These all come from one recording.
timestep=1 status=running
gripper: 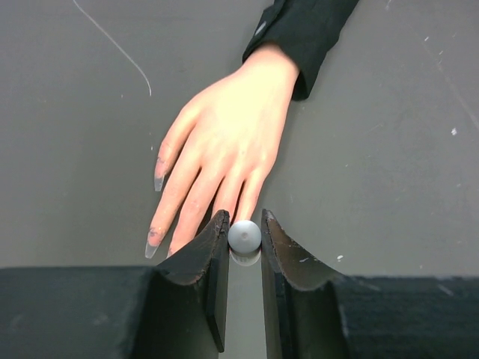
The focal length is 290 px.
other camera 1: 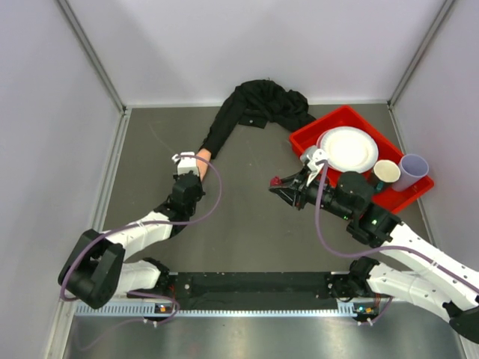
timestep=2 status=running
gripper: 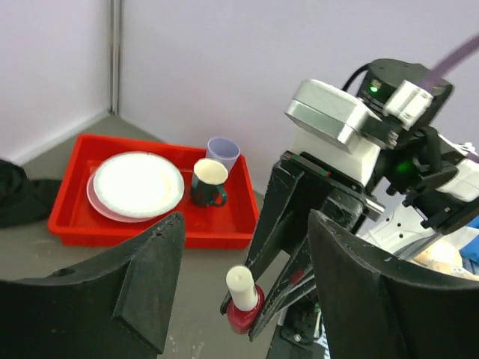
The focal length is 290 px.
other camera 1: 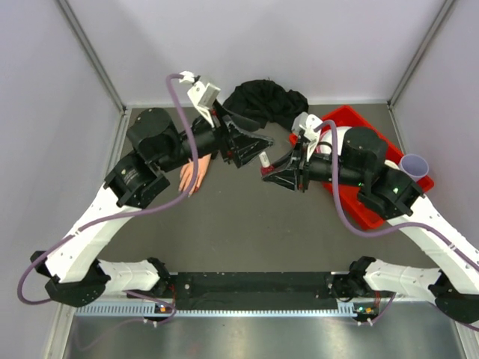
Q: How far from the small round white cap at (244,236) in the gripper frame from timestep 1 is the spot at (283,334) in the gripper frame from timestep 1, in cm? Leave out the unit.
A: 6.2
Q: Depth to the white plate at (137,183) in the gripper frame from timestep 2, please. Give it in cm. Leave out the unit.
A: 71.9
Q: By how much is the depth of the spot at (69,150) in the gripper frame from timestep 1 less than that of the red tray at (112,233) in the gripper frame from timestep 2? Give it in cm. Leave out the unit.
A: 31.0
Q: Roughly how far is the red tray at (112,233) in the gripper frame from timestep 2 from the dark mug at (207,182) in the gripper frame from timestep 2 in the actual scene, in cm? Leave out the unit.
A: 23.3
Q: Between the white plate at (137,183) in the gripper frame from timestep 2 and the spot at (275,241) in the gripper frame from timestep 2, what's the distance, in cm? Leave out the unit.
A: 57.2
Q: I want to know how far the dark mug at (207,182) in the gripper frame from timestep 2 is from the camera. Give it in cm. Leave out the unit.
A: 69.2
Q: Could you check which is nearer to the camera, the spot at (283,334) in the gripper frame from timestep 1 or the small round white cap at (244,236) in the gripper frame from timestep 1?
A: spot at (283,334) in the gripper frame from timestep 1
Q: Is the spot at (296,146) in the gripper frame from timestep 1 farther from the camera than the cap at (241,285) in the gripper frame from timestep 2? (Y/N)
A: Y
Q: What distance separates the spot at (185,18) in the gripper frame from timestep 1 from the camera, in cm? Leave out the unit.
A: 31.1
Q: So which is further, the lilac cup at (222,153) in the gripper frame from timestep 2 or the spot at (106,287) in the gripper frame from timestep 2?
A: lilac cup at (222,153) in the gripper frame from timestep 2
